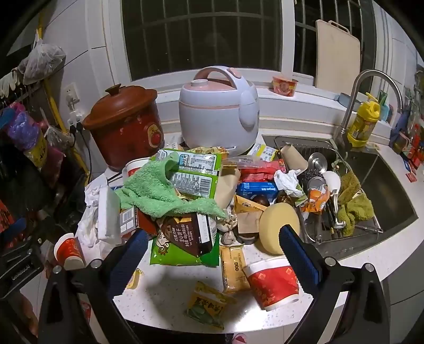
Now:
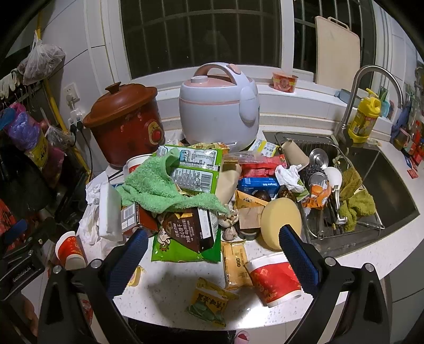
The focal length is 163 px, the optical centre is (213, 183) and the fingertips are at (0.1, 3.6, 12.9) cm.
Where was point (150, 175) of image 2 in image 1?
[149, 179]
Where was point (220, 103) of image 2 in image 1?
[219, 107]
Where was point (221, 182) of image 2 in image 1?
[220, 187]
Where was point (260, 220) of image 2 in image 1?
[258, 224]
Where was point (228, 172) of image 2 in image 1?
[227, 177]
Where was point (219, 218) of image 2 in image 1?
[218, 223]
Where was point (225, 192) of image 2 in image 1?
[224, 197]
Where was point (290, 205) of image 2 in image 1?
[289, 210]
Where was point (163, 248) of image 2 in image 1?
[162, 251]
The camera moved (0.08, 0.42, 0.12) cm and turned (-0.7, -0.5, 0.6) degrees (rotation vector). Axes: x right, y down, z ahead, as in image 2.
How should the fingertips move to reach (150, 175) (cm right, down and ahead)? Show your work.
In image 1: (149, 179)
Lens distortion: small
Without the rotation = (149, 179) rotated by (0.7, 0.5, -0.6) degrees = (151, 178)
Shift in y = 178 − 175 = 3 px, too small to triangulate
Depth by eye ≈ 24.0 cm
Right of the camera ≈ -9.8 cm
Down from the camera ≈ -1.3 cm
From the fingertips = (right, down, depth) − fingertips = (-9.8, -1.3, 24.0) − (0.1, 3.6, 12.9) = (-9.9, -4.9, 11.1) cm
Would closing now pinch that exact spot? no
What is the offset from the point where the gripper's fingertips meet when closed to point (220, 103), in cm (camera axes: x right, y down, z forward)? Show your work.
In image 1: (219, 107)
Lens distortion: small
Without the rotation = (219, 107) rotated by (0.7, 0.5, -0.6) degrees = (220, 104)
Shift in y = 104 − 103 = 1 px, too small to triangulate
Depth by eye ≈ 30.5 cm
Right of the camera ≈ 1.4 cm
Down from the camera ≈ -16.4 cm
From the fingertips = (right, down, depth) − fingertips = (1.4, -16.4, 30.5) − (0.1, 3.6, 12.9) = (1.3, -20.0, 17.6) cm
Would closing now pinch that exact spot? no
